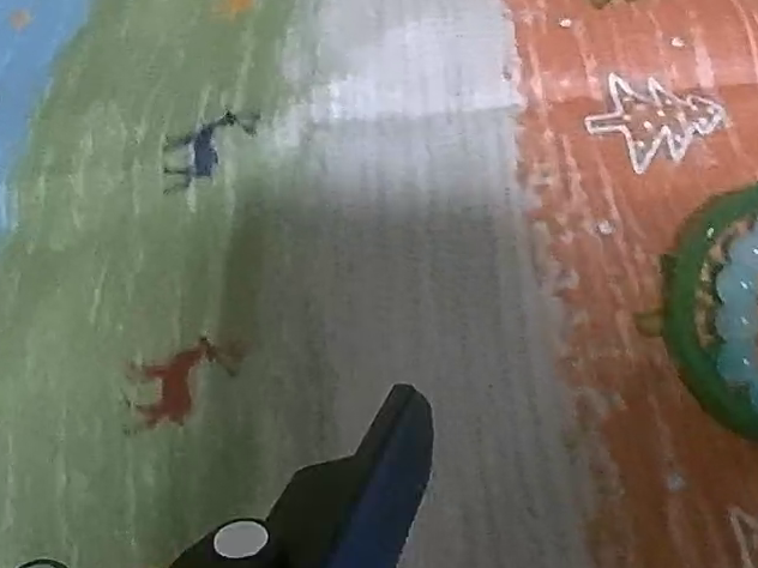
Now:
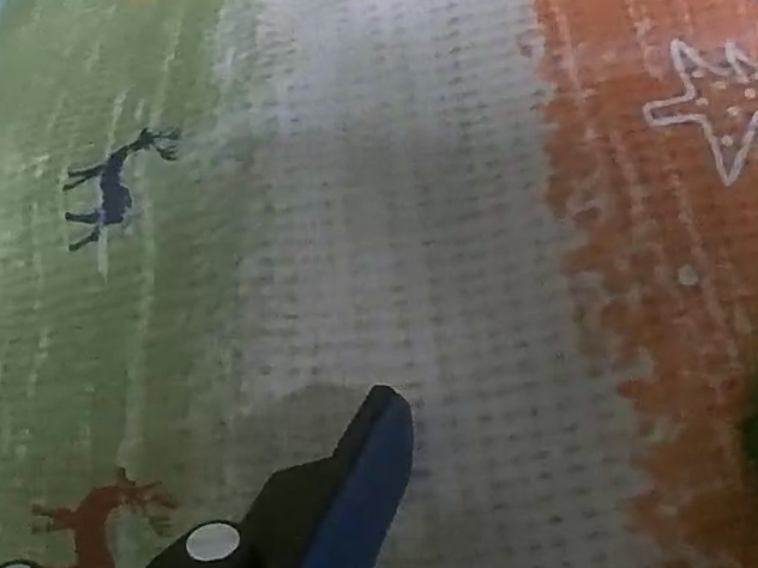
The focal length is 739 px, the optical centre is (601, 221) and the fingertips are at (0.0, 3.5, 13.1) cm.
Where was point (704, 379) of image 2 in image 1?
[611, 290]
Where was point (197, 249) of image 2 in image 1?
[267, 196]
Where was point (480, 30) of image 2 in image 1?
[476, 59]
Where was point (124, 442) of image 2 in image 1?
[207, 321]
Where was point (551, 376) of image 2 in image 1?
[510, 296]
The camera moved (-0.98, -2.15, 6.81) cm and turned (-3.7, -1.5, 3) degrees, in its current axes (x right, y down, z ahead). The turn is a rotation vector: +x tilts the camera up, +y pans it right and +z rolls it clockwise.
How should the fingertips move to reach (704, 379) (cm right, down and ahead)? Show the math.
Match in image 1: (611, 290)
Lens distortion: small
Corrected for the turn = (611, 290) rotated by (3.7, 1.5, -3) degrees = (633, 241)
Parallax in y = 241 - 379 = -138 px
Pixels from centre = 241 - 221 = 20 px
Depth = (focal length * move down - pixels from centre * move ahead) / parallax = (739 * (-2.15) - 20 * 6.81) / (-138) = (-1588.85 - 136.2) / (-138) = -1725.05 / (-138) = 12.5 cm
Right of the camera = (x - centre x) * depth / focal length = (704 - 601) * 12.5 / 739 = 1.7 cm
Down from the camera = (y - centre y) * depth / focal length = (379 - 221) * 12.5 / 739 = 2.7 cm
From the fingertips = (right, down, depth) - fingertips = (1.7, 2.7, 12.5) - (0.0, 3.5, 13.1) = (1.7, -0.8, -0.6) cm
Is that point where the fingertips would close? yes
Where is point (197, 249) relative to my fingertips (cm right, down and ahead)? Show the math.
Match in image 1: (267, 196)
Lens distortion: too large to triangulate
Estimated depth ~ 13.6 cm
Right of the camera ~ -8.3 cm
Down from the camera ~ 0.6 cm
From the fingertips = (right, down, depth) - fingertips = (-8.3, 0.6, 13.6) - (0.0, 3.5, 13.1) = (-8.3, -2.9, 0.5) cm
Is that point where the fingertips would close? no
